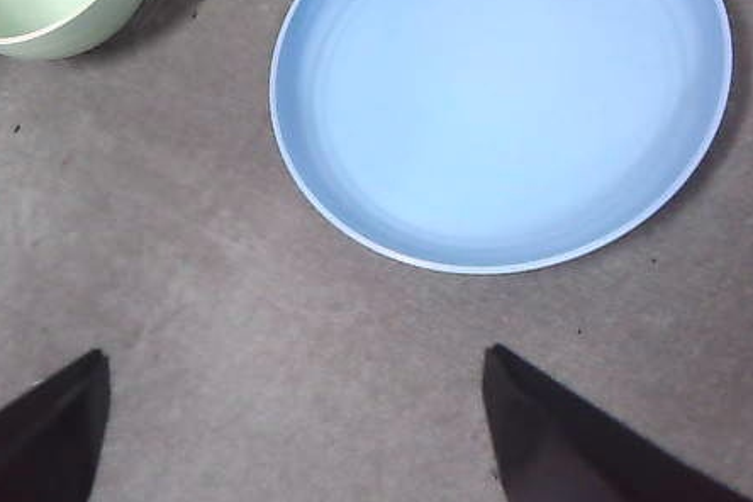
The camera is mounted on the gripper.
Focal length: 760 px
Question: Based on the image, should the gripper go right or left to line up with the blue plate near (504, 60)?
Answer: right

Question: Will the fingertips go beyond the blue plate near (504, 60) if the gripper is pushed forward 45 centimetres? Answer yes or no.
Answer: yes

